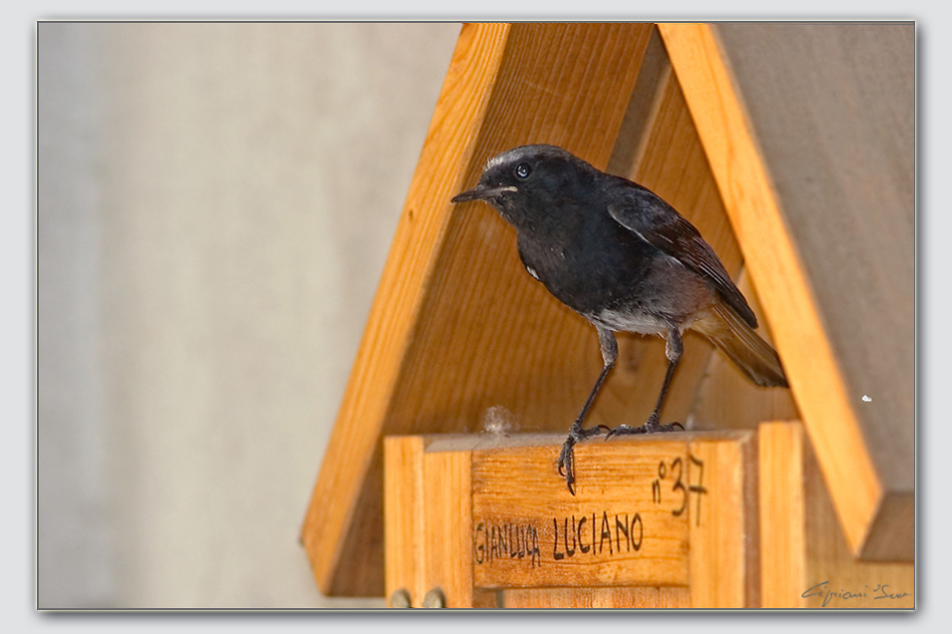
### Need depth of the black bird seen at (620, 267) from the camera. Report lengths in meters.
0.609 m.

